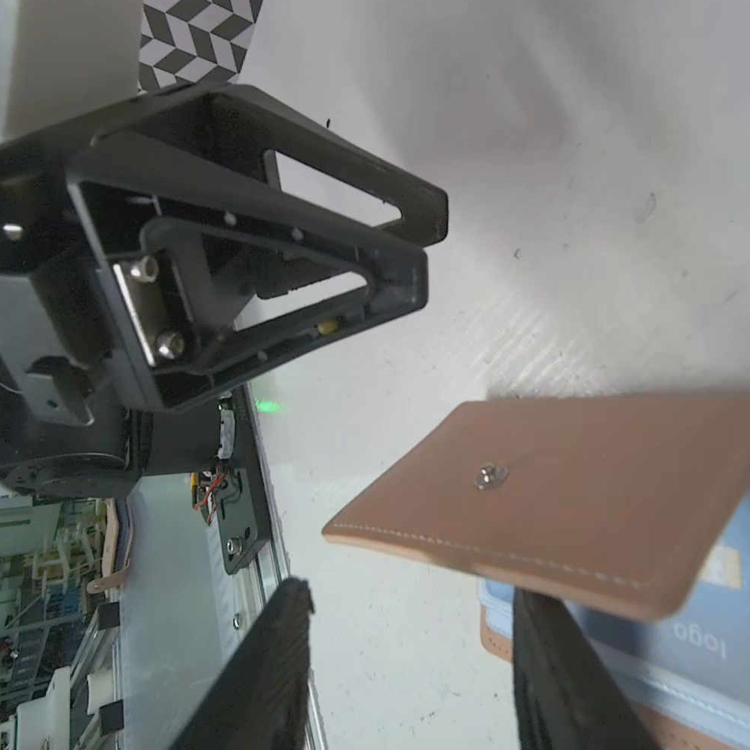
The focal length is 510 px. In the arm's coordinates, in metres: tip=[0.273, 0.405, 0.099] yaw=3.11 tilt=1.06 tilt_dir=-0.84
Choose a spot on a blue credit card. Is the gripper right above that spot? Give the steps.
Blue credit card: pixel (714, 637)
Where the gripper would land: (432, 584)
Offset right in the image ≈ 0.028 m
Offset up in the image ≈ -0.015 m
Image right, in the arm's axes = (cos(yaw), sin(yaw)) = (cos(3.11), sin(3.11)) = (-1.000, 0.032)
Image up, in the arm's axes = (-sin(yaw), cos(yaw)) = (-0.032, -1.000)
Move = offset right * image right + offset up * image up = 0.028 * (-1.000, 0.032) + (-0.015) * (-0.032, -1.000) = (-0.028, 0.016) m
Target = tip + move = (0.273, 0.405) + (-0.028, 0.016) = (0.245, 0.421) m
Distance to move = sqrt((-0.028)^2 + 0.016^2) = 0.032 m
Lined up (within 0.02 m)? 0.032 >= 0.02, so no
